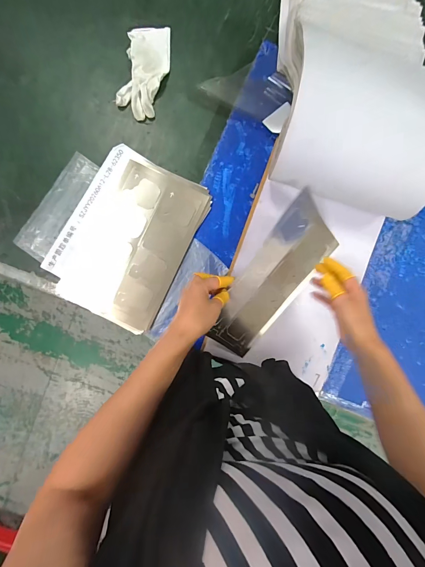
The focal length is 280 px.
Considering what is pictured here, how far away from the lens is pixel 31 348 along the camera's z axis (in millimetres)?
1375

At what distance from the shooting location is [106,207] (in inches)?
22.76

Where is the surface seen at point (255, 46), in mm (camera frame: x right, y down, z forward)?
(86, -478, 572)

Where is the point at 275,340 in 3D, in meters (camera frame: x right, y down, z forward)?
(0.126, 0.115, 0.569)

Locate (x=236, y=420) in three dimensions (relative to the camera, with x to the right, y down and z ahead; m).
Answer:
(0.028, 0.159, 0.329)

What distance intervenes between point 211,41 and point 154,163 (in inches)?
10.58

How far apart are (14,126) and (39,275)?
30.1cm

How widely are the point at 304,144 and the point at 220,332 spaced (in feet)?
1.116

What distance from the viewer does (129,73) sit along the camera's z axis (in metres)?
0.573

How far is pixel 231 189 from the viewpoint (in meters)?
0.580

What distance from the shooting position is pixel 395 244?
1.964 feet

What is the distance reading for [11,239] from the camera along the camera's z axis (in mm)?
568

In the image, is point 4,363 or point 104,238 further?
point 4,363

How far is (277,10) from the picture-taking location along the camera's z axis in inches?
22.34

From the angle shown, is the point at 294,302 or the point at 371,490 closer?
the point at 371,490

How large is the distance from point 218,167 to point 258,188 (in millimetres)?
93

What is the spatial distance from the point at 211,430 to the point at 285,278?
14.12 inches

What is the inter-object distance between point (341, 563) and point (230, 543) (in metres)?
0.060

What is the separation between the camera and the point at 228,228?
58.1 centimetres

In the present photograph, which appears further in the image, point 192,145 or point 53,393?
point 53,393

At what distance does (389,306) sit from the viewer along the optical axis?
1.982 feet

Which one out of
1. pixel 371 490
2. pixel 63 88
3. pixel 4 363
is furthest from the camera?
pixel 4 363

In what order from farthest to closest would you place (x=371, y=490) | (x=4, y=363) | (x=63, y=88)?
(x=4, y=363) > (x=63, y=88) > (x=371, y=490)
